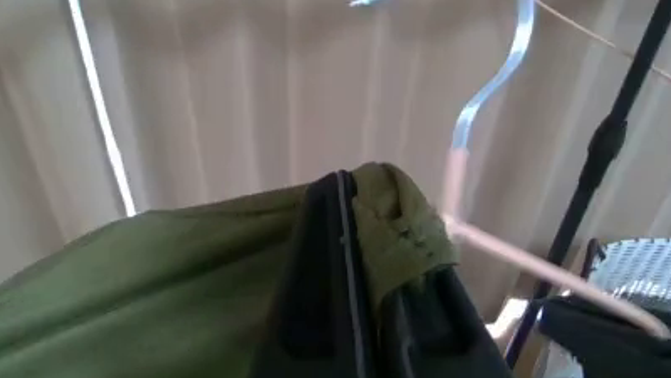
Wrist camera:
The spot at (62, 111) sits 0.71 metres from the camera.
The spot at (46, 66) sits 0.67 metres from the camera.
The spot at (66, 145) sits 0.74 metres from the camera.
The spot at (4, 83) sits 0.70 metres from the camera.
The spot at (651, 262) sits 1.05 metres from the camera.
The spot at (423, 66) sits 0.82 metres from the camera.
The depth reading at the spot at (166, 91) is 0.74 metres.
